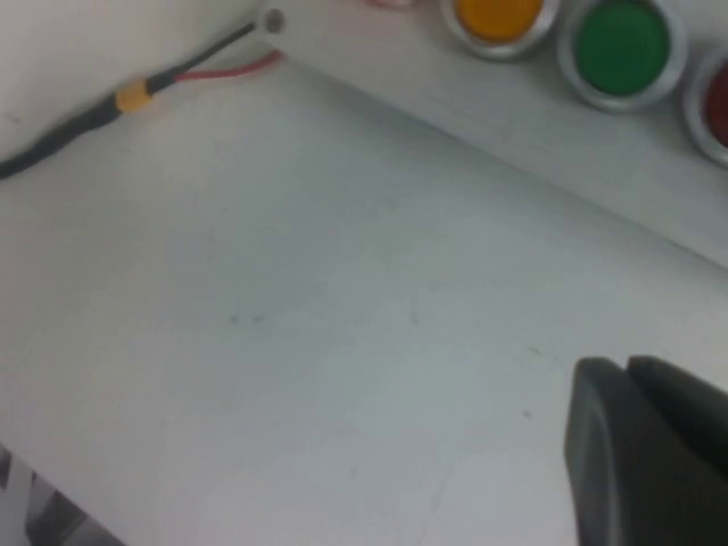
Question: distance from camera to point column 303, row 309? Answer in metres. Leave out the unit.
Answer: 0.292

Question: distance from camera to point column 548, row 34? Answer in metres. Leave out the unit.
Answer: 0.189

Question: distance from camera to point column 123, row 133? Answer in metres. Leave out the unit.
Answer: 0.308

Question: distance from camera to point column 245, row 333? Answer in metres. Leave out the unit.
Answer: 0.301

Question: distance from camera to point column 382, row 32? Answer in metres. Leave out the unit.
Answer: 0.203

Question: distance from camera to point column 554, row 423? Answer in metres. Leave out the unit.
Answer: 0.268

